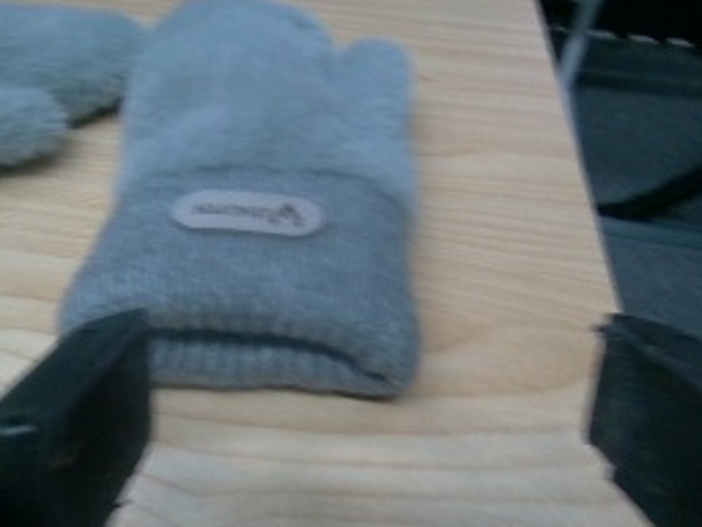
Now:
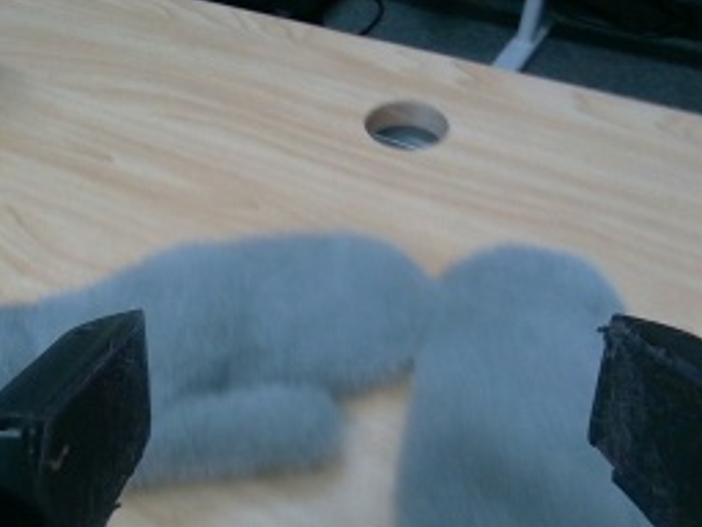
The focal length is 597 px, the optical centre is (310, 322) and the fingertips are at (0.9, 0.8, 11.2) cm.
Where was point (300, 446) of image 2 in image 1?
[21, 134]
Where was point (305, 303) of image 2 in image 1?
[13, 33]
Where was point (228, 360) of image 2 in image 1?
out of view
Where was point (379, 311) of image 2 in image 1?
[93, 37]
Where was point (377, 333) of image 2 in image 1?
[92, 51]
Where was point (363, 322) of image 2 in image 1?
[77, 44]
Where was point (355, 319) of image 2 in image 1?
[67, 42]
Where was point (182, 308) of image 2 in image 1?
out of view
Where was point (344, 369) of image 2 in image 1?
[60, 78]
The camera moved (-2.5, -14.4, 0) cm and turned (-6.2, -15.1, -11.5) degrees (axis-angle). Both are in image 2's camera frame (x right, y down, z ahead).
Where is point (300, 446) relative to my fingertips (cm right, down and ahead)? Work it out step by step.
Same point in image 1: (21, 134)
Lens distortion: small
Without the rotation = (21, 134) rotated by (6.2, 15.1, 11.5) degrees = (234, 41)
Shift in y = 41 - 446 = -405 px
Pixels from centre = 41 - 322 = -281 px
Depth = (focal length * move down - pixels from centre * move ahead) / shift = (597 * (-14.4) - (-281) * 0) / (-405) = (-8596.8 - 0) / (-405) = -8596.8 / (-405) = 21.2 cm
Right of the camera = (x - centre x) * depth / focal length = (300 - 310) * 21.2 / 597 = -0.4 cm
Down from the camera = (y - centre y) * depth / focal length = (446 - 322) * 21.2 / 597 = 4.4 cm
From the fingertips = (right, down, depth) - fingertips = (-0.4, 4.4, 21.2) - (0.9, 0.8, 11.2) = (-1.3, 3.6, 10.0) cm
Between the fingers? no
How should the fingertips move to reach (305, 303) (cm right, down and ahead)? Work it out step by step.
Same point in image 1: (13, 33)
Lens distortion: small
Without the rotation = (13, 33) rotated by (6.2, 15.1, 11.5) degrees = (244, -63)
Shift in y = -63 - 303 = -366 px
Pixels from centre = -63 - 322 = -385 px
Depth = (focal length * move down - pixels from centre * move ahead) / shift = (597 * (-14.4) - (-385) * 0) / (-366) = (-8596.8 - 0) / (-366) = -8596.8 / (-366) = 23.5 cm
Right of the camera = (x - centre x) * depth / focal length = (305 - 310) * 23.5 / 597 = -0.2 cm
Down from the camera = (y - centre y) * depth / focal length = (303 - 322) * 23.5 / 597 = -0.7 cm
From the fingertips = (right, down, depth) - fingertips = (-0.2, -0.7, 23.5) - (0.9, 0.8, 11.2) = (-1.1, -1.5, 12.3) cm
Between the fingers? no
